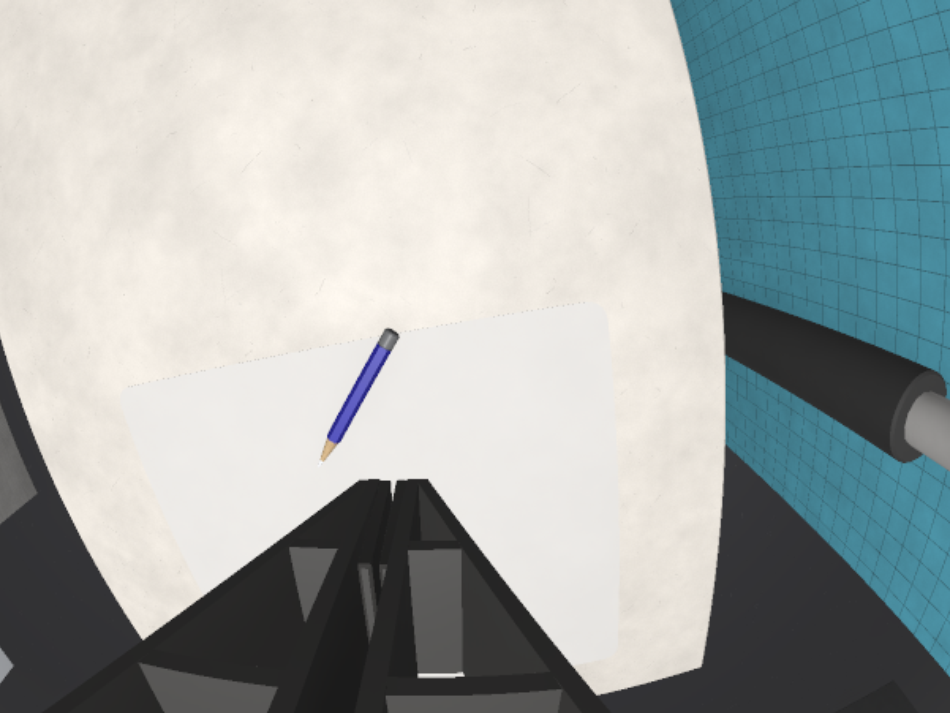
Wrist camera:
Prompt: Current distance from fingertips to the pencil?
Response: 23.2 centimetres

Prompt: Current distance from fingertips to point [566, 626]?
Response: 37.1 centimetres

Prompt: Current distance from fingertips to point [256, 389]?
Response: 26.6 centimetres

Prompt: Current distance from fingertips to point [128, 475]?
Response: 36.6 centimetres

